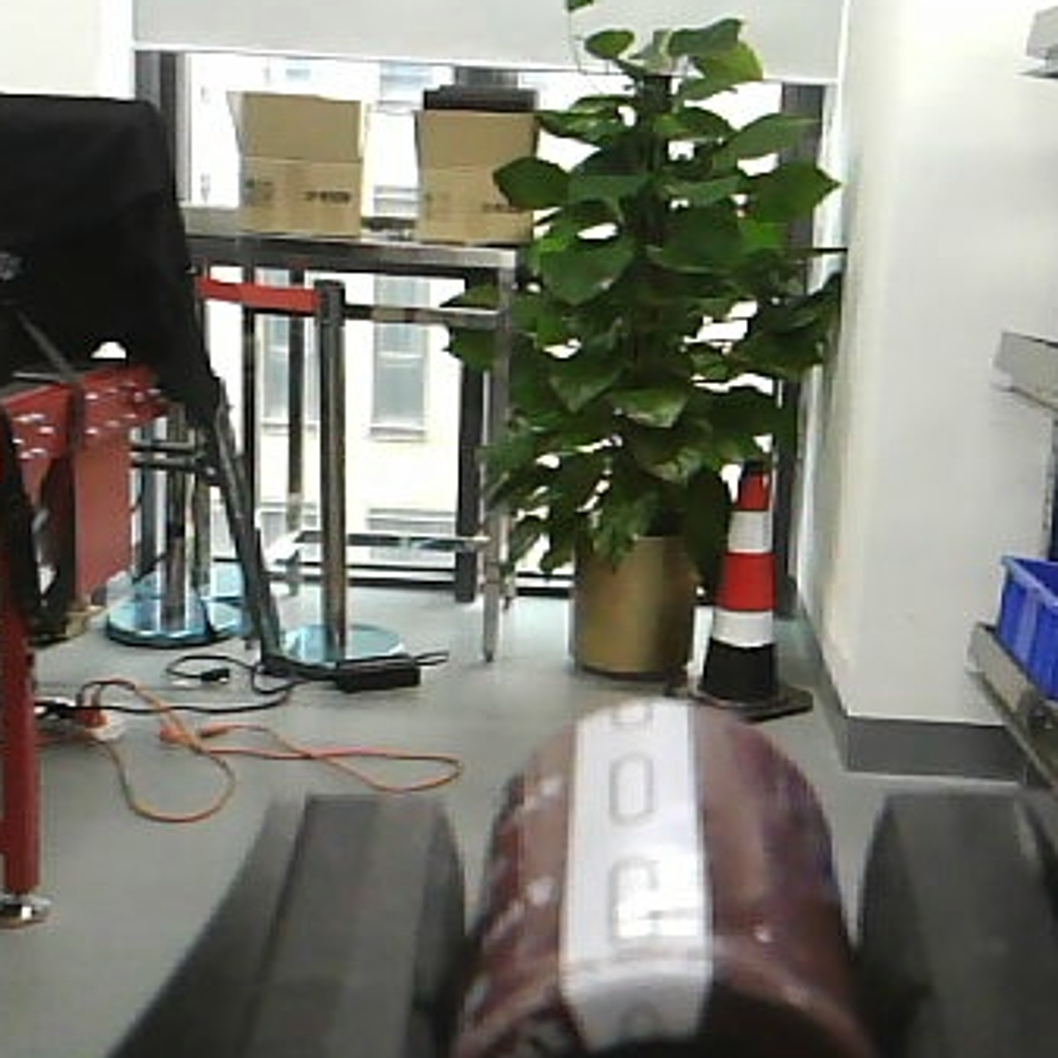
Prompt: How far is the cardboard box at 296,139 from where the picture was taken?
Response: 306.1 centimetres

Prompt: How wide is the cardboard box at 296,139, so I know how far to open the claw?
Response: 23.5 centimetres

